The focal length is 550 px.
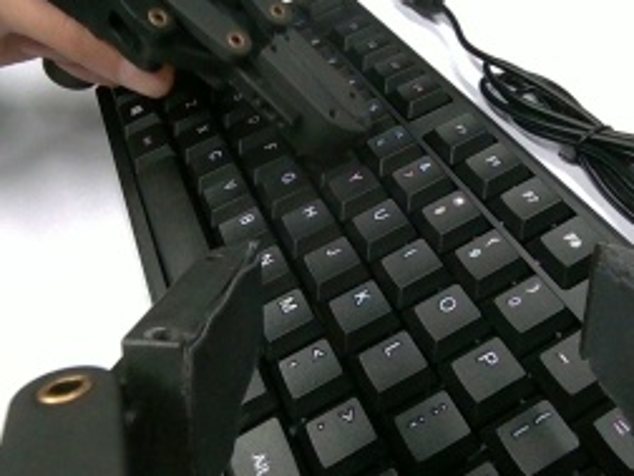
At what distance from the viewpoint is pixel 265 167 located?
197 millimetres

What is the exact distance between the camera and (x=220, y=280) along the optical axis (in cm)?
7.8

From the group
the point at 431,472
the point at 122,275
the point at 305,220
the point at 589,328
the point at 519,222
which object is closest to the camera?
the point at 589,328

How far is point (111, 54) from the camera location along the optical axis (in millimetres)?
188

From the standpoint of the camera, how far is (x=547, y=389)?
126 millimetres

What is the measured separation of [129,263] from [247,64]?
0.284 feet

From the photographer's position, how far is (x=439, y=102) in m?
0.197

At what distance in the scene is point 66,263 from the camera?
21.7cm

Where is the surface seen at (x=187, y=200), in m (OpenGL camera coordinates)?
(-0.045, 0.013, -0.197)

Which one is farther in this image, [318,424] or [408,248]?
[408,248]

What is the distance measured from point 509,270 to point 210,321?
101mm

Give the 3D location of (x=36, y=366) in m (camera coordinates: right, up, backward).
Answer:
(-0.092, -0.042, -0.189)

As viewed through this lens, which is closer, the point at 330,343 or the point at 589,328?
the point at 589,328

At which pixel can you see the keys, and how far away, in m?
[428,313], 0.143 m

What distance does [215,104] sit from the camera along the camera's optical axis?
23.0 centimetres

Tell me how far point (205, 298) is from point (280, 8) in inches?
5.42

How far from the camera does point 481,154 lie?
172 millimetres

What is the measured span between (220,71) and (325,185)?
0.049 metres
